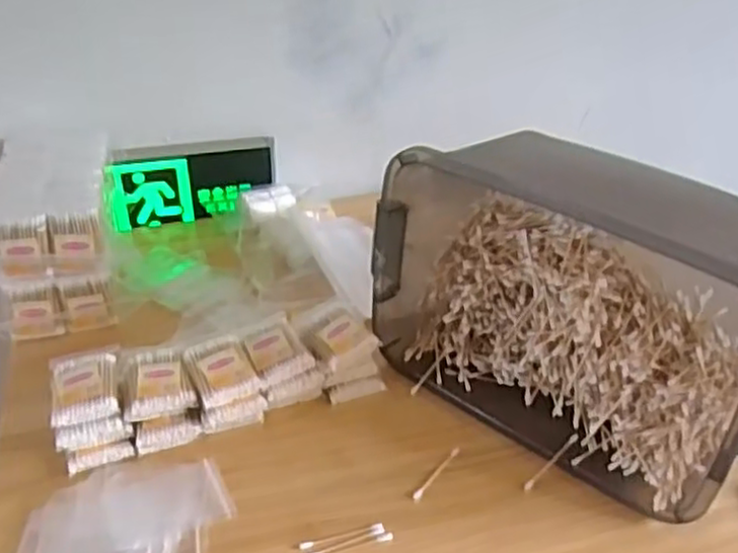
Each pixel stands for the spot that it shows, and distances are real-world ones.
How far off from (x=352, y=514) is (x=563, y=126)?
1.776m

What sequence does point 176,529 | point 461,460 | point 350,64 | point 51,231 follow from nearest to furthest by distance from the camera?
point 176,529 → point 461,460 → point 51,231 → point 350,64

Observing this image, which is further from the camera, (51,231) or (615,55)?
(615,55)

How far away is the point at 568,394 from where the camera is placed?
735mm

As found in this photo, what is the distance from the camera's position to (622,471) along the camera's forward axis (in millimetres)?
676

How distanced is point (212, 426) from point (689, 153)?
176.1cm

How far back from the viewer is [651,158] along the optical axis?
2.099 metres

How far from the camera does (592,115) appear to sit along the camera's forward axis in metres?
2.146

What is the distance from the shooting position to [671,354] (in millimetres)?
701

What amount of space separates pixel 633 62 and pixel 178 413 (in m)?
1.747

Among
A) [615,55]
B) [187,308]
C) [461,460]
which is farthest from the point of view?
[615,55]

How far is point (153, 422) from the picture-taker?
2.283 ft

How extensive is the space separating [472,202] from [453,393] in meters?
0.220

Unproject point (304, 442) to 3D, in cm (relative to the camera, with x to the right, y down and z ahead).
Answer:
(-6.2, 16.0, 71.6)

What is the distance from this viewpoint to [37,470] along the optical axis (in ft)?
2.295

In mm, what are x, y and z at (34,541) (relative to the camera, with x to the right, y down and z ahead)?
(-279, 222, 621)

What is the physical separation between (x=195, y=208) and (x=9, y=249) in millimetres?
299

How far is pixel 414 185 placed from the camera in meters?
0.844

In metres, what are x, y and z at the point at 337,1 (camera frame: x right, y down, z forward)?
(-0.042, -0.360, 0.970)

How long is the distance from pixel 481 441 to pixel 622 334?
0.556ft

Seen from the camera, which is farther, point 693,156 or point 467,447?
point 693,156

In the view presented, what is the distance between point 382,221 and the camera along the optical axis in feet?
2.472
